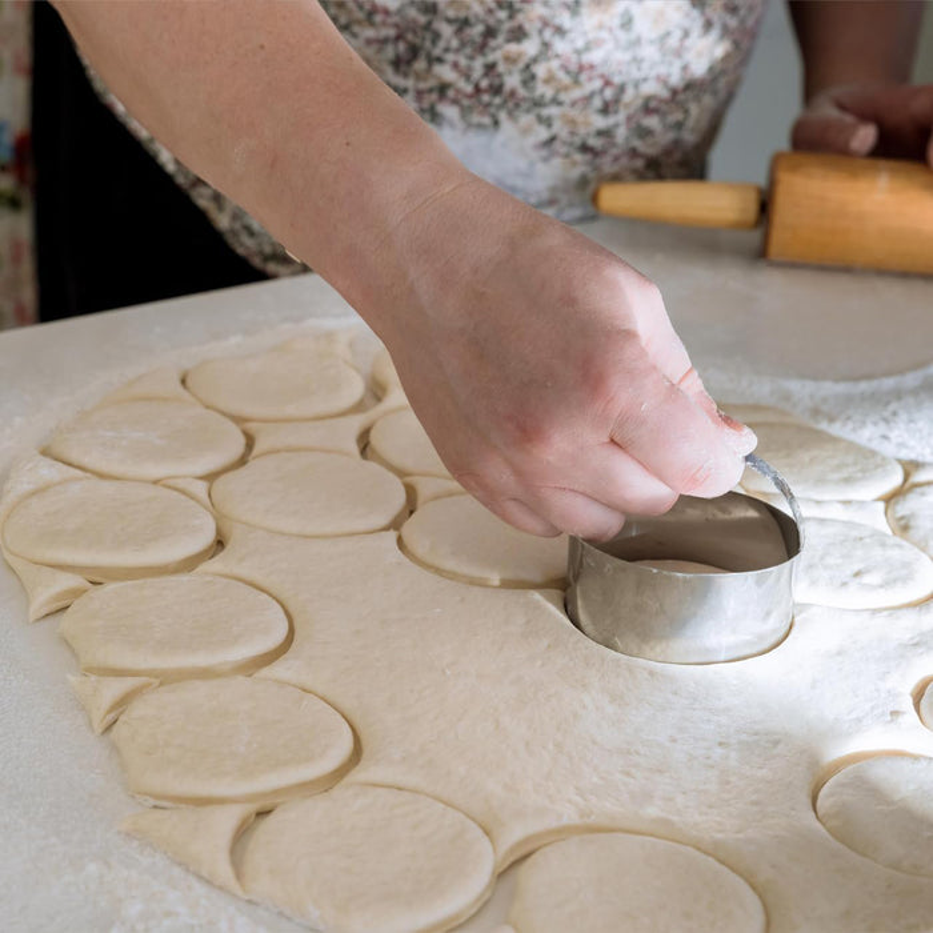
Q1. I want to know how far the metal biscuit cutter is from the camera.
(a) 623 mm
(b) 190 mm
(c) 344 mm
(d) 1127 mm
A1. a

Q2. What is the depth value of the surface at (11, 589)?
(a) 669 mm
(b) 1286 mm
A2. a

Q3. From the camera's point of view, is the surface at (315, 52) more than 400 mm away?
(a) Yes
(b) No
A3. a

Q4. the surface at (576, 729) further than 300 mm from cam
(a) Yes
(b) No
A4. a

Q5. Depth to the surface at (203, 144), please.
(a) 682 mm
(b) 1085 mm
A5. a

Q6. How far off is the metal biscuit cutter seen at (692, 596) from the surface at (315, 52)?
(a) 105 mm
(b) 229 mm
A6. b

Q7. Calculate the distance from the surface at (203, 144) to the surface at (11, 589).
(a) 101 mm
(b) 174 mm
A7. b

